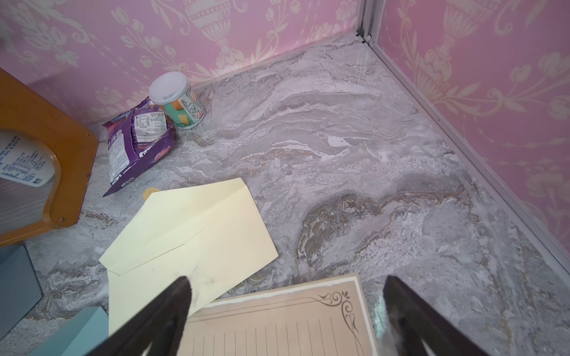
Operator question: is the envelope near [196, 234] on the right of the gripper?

nope

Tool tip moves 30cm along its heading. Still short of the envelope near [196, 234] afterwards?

nope

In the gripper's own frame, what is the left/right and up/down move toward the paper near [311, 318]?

right 2.7cm, down 13.3cm

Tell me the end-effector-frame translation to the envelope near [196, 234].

left 12.7cm, down 10.9cm, forward 15.5cm

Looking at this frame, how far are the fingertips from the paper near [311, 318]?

14.9cm

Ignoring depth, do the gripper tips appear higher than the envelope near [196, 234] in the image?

nope

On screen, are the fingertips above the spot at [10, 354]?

yep

